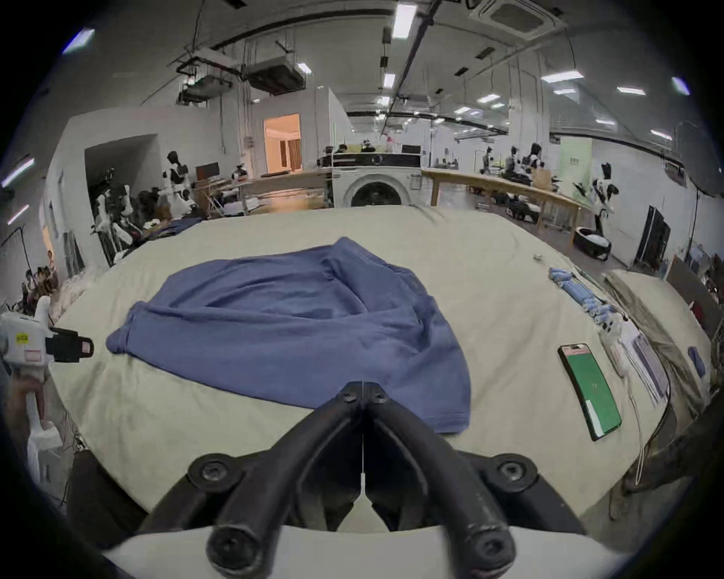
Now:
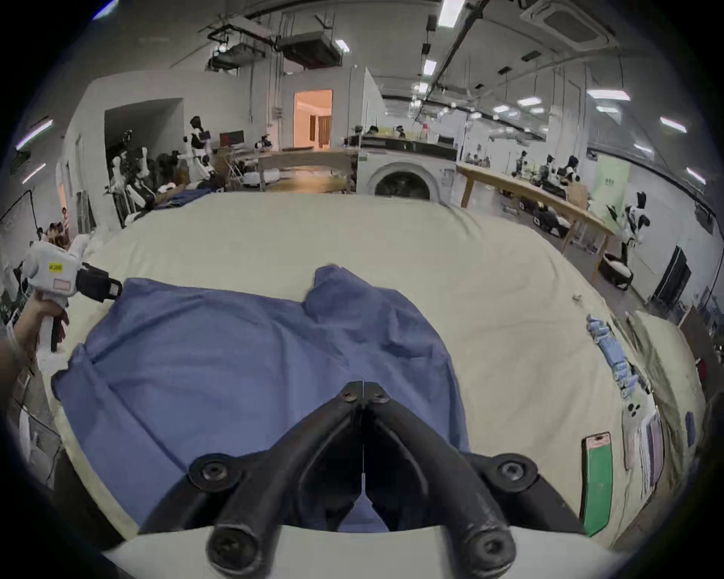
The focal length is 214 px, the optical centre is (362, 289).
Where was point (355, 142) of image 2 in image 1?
[327, 162]
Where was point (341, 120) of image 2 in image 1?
[310, 143]
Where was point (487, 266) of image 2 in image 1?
[451, 244]
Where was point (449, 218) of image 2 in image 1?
[418, 215]
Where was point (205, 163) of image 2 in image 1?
[185, 197]
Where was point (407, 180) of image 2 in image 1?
[378, 190]
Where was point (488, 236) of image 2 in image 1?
[453, 223]
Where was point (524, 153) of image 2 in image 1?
[489, 149]
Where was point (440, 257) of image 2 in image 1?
[411, 242]
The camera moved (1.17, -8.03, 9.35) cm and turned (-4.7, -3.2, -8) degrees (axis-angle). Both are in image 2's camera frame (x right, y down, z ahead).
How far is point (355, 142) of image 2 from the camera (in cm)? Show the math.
In image 1: (327, 162)
Lens distortion: too large to triangulate
Depth ≈ 218.6 cm
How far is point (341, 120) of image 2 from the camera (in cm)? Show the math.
In image 1: (310, 143)
Lens distortion: too large to triangulate
Depth ≈ 462.5 cm
